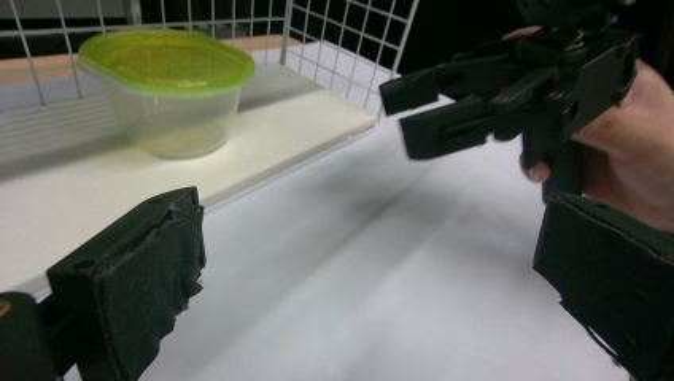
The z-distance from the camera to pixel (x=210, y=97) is 225 mm.
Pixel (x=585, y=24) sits 180 mm from the camera.
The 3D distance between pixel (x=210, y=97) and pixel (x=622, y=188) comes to 271 mm.
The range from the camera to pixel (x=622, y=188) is 218 mm.
